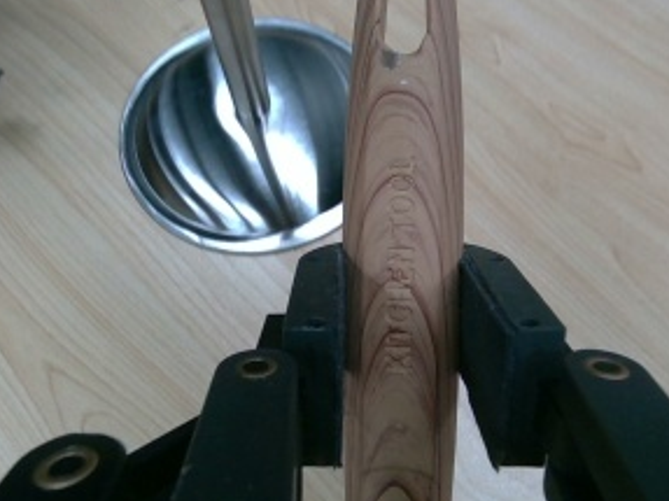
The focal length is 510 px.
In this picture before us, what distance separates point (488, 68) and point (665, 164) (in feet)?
0.36

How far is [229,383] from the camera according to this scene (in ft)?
0.22

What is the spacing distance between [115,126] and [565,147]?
0.25 metres

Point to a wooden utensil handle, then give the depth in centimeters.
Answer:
[404,264], 9.1 centimeters

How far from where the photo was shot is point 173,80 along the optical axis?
0.28 m

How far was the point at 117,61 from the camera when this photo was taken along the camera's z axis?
297 mm

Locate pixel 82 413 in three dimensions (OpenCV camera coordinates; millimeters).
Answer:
(-111, 72, 227)

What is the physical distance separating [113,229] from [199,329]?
70 millimetres

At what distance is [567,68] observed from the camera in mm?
290

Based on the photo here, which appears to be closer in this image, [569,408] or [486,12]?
[569,408]

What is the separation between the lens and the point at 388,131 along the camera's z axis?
91 millimetres

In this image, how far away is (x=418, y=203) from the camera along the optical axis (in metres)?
0.09

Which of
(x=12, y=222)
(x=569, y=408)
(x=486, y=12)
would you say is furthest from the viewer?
(x=486, y=12)

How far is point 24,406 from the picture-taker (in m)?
0.23

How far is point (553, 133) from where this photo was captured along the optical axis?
0.28 metres

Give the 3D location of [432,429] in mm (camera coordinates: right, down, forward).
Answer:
(18, 33, 91)

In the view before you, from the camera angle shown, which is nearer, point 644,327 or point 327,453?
point 327,453

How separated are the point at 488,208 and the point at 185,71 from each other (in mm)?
183
